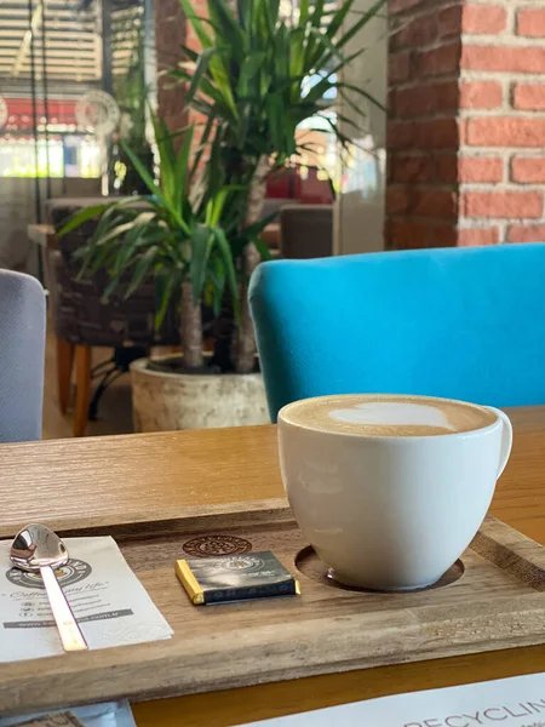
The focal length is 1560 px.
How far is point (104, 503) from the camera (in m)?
1.035
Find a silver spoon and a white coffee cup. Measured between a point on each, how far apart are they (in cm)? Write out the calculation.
Silver spoon: at (44, 562), depth ≈ 84.3 cm
White coffee cup: at (390, 496), depth ≈ 80.4 cm
Offset in the image plane ≈ 18.9 cm
Depth offset = 84.3 - 80.4 = 3.9 cm
Distance = sqrt(offset in the image plane^2 + depth offset^2) = sqrt(18.9^2 + 3.9^2) = 19.3 cm
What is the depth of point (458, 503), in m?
0.817
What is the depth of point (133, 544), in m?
0.908
